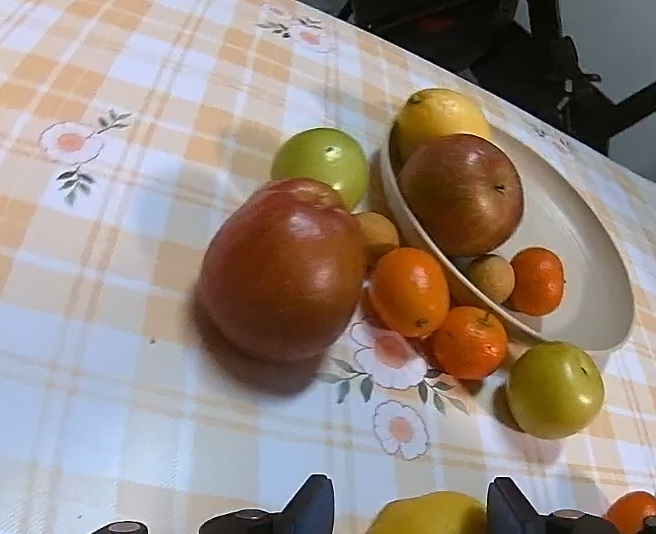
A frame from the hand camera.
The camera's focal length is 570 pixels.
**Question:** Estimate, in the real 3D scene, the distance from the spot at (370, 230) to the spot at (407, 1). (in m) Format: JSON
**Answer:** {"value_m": 1.292}

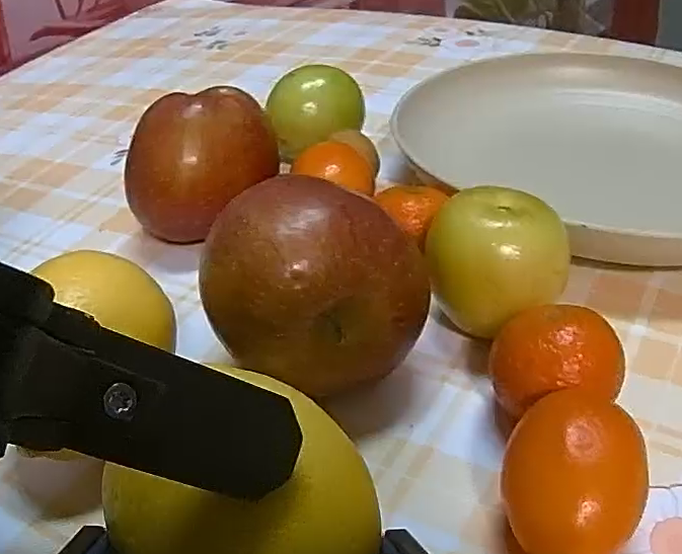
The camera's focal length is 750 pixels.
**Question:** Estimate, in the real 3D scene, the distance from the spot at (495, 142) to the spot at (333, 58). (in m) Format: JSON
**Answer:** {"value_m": 0.185}

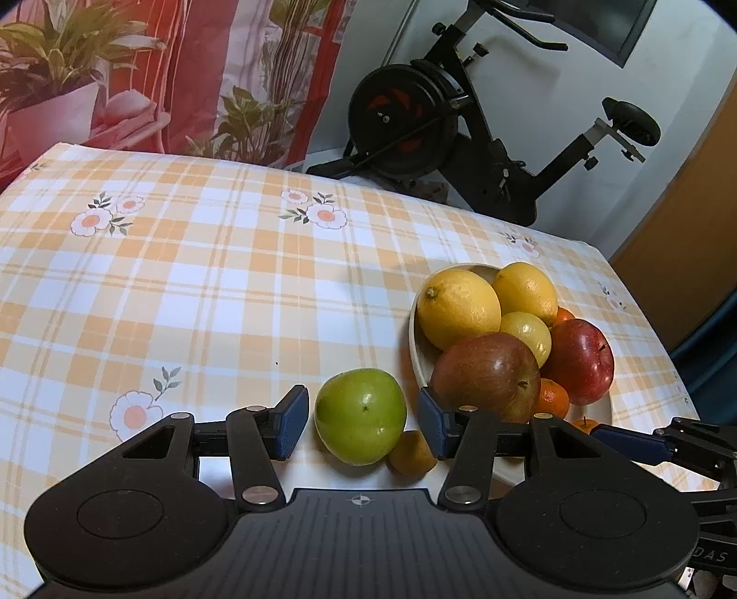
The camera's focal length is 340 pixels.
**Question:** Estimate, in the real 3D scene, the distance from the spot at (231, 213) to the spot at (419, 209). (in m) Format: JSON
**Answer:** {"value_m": 0.206}

